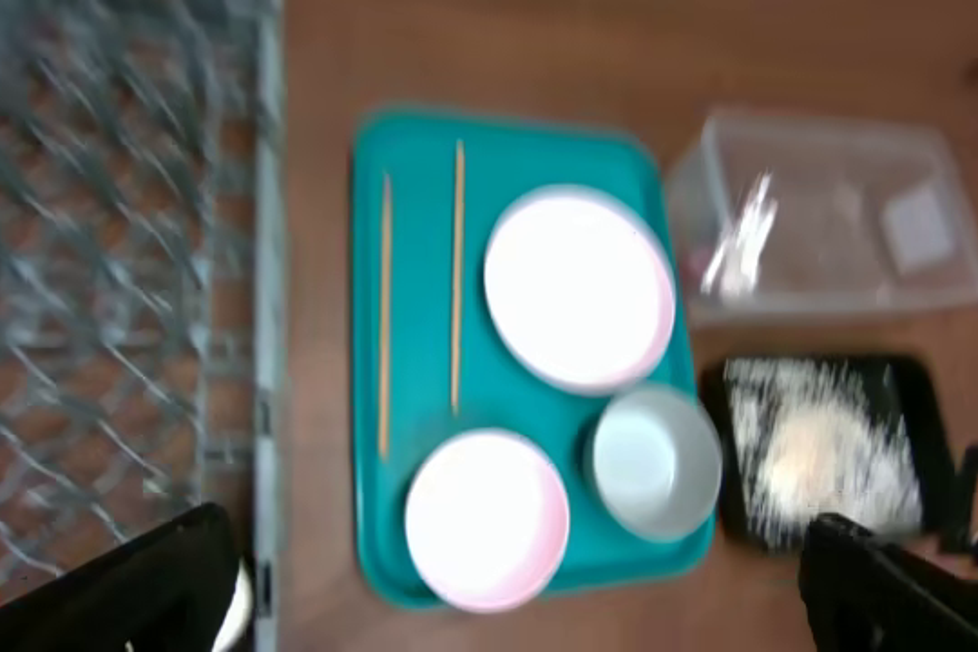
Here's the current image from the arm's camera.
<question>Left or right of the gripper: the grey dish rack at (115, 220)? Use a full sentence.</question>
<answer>With respect to the fingers, the grey dish rack at (115, 220) is located on the left.</answer>
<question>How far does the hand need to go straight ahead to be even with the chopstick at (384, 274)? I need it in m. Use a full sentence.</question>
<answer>Along where the gripper points, the separation between its tips and the chopstick at (384, 274) is 0.380 meters.</answer>
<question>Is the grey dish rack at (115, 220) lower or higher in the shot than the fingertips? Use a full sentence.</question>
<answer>The grey dish rack at (115, 220) is higher in the shot.</answer>
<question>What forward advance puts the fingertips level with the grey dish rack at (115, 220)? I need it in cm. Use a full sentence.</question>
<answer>Measured along the approach axis, the fingertips are short of the grey dish rack at (115, 220) by 33.5 centimeters.</answer>
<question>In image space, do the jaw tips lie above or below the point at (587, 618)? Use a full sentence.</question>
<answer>In the picture, the jaw tips are above the point at (587, 618).</answer>
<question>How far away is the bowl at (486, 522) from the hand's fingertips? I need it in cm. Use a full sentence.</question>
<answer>Measured from the fingertips, the bowl at (486, 522) is 36.0 centimeters away.</answer>
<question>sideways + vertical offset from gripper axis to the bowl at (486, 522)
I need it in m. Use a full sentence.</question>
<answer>The alignment correction needed for the bowl at (486, 522) in the end effector's frame is 0.026 meters left and 0.250 meters down.</answer>
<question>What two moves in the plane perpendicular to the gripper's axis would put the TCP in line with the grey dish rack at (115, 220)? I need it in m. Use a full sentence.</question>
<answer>Aligning the claw with the grey dish rack at (115, 220) in the end effector's frame takes 0.290 meters left and 0.042 meters down.</answer>
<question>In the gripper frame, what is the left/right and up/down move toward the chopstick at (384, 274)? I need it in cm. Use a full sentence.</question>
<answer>In the gripper frame, pointing the fingers straight at the chopstick at (384, 274) calls for a shift of 11.2 centimeters left and 10.1 centimeters down.</answer>
